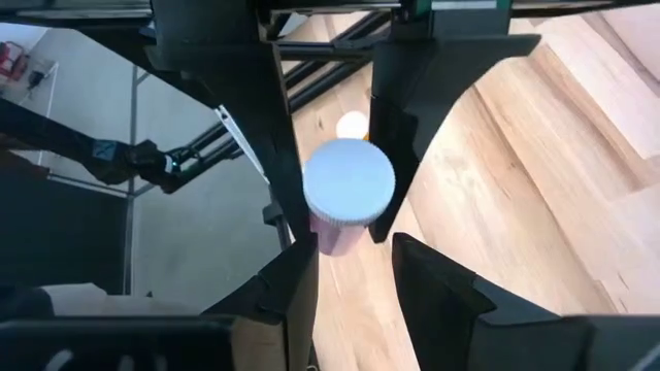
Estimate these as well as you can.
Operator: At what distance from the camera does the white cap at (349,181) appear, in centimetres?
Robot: 9 centimetres
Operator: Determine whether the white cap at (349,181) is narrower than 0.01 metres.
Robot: nope
